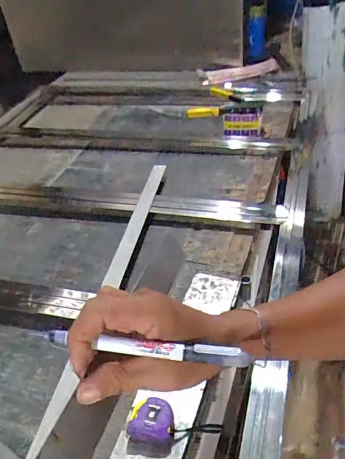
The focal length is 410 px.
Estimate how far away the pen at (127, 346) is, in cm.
29.6
